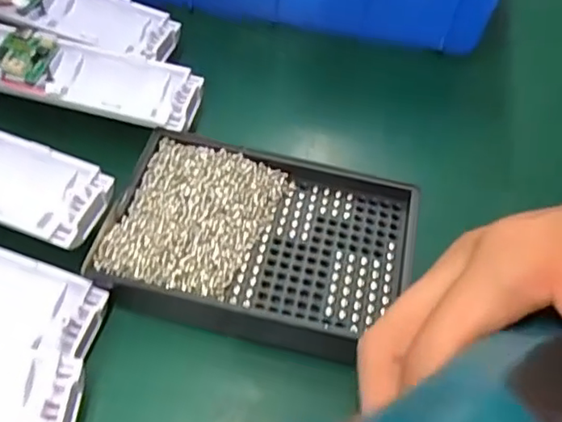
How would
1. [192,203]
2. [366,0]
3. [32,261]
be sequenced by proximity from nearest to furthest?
[32,261] < [192,203] < [366,0]

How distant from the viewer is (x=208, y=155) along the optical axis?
29.6 cm

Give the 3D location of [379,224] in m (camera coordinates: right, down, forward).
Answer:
(0.048, 0.006, 0.293)

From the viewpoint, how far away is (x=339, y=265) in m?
0.28

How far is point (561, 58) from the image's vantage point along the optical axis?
0.59m

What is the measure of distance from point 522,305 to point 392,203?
129mm

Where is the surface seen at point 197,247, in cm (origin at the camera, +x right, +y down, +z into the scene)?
(-3.7, 1.6, 26.7)

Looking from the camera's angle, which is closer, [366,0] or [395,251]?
[395,251]

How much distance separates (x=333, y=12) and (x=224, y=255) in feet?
0.65

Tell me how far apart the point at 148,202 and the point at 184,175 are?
0.071ft

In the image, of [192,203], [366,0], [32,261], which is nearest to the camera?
[32,261]

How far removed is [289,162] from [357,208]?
1.60 inches

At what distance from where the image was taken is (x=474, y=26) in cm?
38.1

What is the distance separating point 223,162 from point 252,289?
6.7cm

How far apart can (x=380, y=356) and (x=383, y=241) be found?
9.7 cm

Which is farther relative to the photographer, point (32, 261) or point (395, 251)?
point (395, 251)

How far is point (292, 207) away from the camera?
29.3 cm

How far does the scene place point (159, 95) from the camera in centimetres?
32.2

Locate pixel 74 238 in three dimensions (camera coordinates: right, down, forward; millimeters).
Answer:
(-89, 12, 260)

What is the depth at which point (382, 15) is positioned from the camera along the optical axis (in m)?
0.38

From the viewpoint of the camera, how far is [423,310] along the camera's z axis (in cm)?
20.1

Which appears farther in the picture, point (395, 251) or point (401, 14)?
point (401, 14)

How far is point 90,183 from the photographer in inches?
10.88
